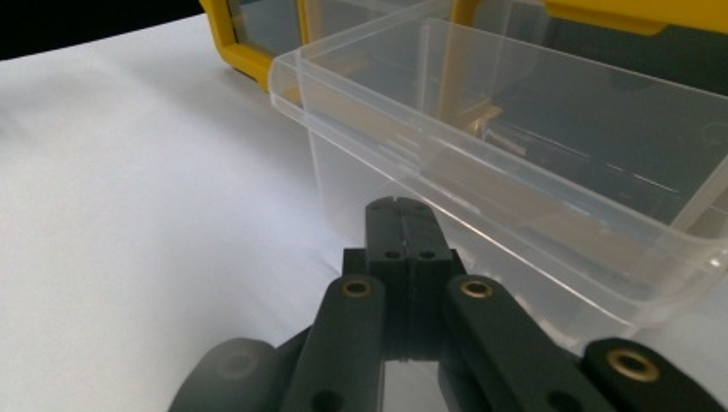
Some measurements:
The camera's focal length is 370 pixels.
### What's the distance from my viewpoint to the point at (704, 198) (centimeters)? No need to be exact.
14

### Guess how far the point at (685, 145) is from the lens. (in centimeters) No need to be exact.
14

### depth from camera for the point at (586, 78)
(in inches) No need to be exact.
6

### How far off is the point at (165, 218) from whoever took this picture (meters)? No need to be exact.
0.21

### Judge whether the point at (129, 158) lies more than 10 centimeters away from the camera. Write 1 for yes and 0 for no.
1

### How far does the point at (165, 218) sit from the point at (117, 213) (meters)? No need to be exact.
0.03

